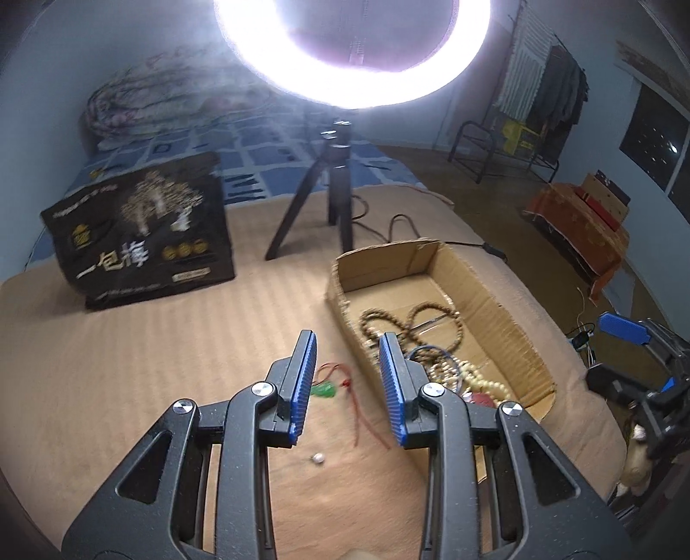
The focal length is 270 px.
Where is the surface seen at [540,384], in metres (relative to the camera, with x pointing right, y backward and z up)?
(0.223, -0.225, -0.130)

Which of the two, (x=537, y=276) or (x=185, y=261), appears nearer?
(x=185, y=261)

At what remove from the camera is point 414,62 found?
0.648ft

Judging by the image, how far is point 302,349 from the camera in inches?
4.17

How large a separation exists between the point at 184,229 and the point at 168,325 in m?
0.11

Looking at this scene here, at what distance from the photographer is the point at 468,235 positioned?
0.50 m

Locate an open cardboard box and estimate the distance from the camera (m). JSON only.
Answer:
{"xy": [509, 318], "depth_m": 0.272}

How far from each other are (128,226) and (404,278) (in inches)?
14.24

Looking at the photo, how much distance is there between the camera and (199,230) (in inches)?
10.47

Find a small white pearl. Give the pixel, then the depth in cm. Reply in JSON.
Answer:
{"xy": [317, 458], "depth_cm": 19.5}

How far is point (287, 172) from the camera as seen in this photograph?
1.858ft

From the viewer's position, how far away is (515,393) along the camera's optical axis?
0.26 metres

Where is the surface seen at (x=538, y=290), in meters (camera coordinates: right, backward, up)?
(0.857, -0.959, -0.084)

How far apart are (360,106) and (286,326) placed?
9.75 inches

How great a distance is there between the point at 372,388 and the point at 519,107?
2.19m

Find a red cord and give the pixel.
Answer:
(346, 383)

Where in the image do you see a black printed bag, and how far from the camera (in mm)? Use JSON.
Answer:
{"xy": [142, 228], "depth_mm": 231}

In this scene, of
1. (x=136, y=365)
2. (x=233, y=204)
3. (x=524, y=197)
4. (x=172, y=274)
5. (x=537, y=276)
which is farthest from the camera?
(x=524, y=197)

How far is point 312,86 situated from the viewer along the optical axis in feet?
0.64

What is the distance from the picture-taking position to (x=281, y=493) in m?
0.17

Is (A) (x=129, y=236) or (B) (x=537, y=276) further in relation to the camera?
(B) (x=537, y=276)
